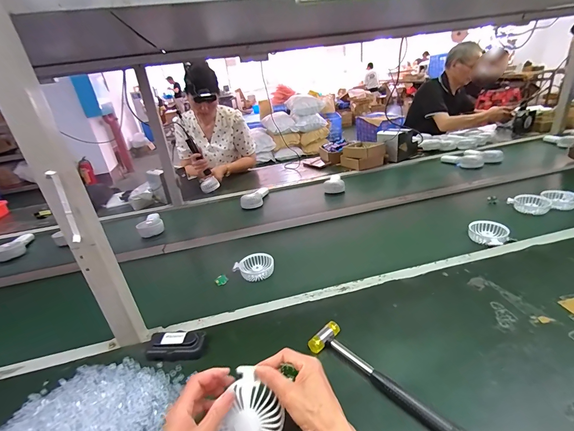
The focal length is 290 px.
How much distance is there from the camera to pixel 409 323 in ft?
1.761

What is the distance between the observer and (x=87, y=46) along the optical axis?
0.863 meters

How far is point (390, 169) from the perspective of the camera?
135.5 centimetres

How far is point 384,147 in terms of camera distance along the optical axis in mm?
1374

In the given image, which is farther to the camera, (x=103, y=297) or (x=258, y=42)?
(x=258, y=42)

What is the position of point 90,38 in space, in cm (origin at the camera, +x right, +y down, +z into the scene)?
(-55.5, -49.9, 81.9)

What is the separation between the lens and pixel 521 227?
2.824 feet

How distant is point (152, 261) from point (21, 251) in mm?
507

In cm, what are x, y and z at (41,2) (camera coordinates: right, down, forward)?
(-34.0, -29.5, 40.4)

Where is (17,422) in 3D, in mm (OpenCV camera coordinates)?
(-410, 315, 442)

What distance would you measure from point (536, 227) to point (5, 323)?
1532 mm

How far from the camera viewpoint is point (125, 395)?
1.485ft

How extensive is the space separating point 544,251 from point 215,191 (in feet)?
3.854

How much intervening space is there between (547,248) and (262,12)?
993 mm

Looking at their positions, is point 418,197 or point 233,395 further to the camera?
point 418,197

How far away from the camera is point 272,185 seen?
140.0 cm

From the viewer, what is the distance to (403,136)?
1406 mm

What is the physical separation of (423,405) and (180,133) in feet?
4.793

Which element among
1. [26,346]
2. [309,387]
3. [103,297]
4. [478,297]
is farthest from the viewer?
[26,346]

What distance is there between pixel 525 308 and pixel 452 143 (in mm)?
1176

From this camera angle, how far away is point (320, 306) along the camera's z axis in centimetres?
59.6

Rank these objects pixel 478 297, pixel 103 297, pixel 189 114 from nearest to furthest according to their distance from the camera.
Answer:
pixel 103 297 → pixel 478 297 → pixel 189 114

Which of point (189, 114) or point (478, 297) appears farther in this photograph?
point (189, 114)
